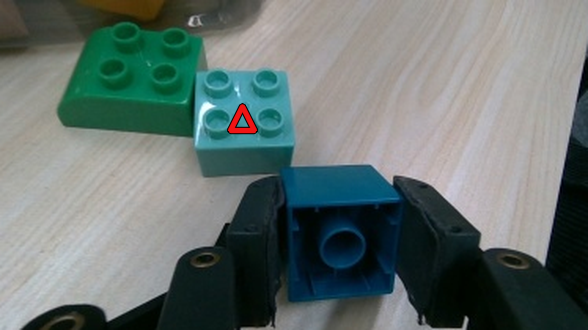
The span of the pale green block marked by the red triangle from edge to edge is 3.2 cm.
